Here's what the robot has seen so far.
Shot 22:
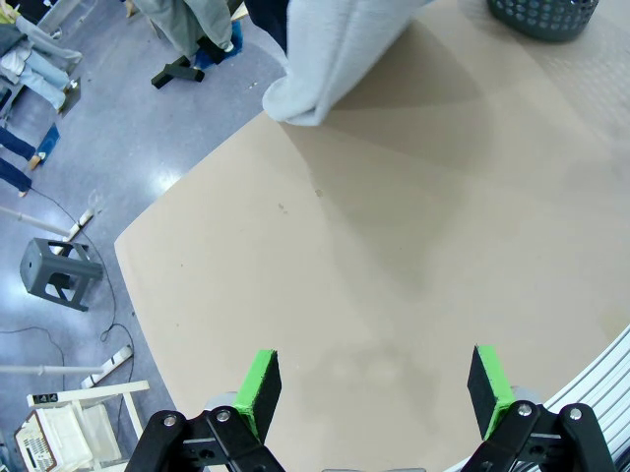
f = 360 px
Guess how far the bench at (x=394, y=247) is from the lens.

442 mm

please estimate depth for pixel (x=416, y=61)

488 mm

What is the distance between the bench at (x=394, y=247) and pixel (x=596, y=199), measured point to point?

288 mm

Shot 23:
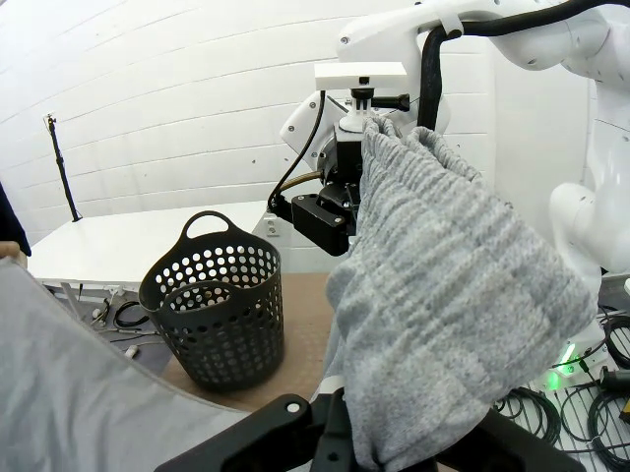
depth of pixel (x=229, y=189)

1943 mm

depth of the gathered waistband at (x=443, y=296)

79 mm

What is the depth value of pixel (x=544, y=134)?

1553 mm

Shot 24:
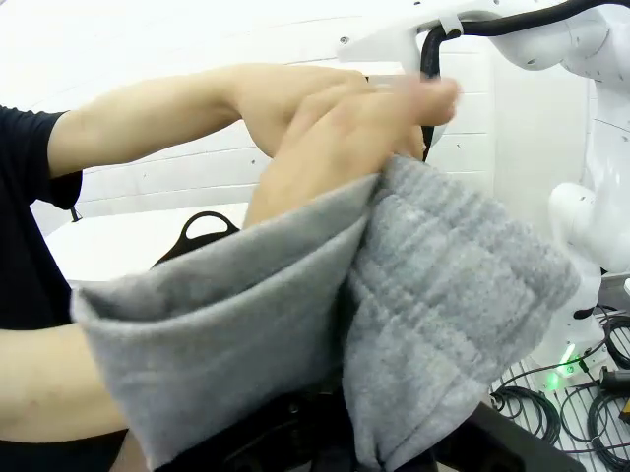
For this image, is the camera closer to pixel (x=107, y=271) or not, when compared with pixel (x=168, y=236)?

Yep

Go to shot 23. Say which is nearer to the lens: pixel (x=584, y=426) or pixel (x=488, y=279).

Pixel (x=488, y=279)

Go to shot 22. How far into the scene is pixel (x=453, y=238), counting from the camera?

419 mm

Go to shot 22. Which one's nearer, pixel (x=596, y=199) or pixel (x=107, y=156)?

Pixel (x=596, y=199)

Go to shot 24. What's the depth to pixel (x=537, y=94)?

1468 mm

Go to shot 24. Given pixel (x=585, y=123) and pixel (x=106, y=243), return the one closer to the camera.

Pixel (x=106, y=243)

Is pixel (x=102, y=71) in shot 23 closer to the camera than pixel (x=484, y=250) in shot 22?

Nope

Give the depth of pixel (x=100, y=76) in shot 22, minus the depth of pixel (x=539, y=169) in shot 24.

667 mm

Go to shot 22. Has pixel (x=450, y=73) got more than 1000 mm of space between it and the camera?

Nope

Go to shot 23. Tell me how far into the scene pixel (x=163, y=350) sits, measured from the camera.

1950 mm

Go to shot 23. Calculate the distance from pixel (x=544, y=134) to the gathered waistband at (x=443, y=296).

1984 mm

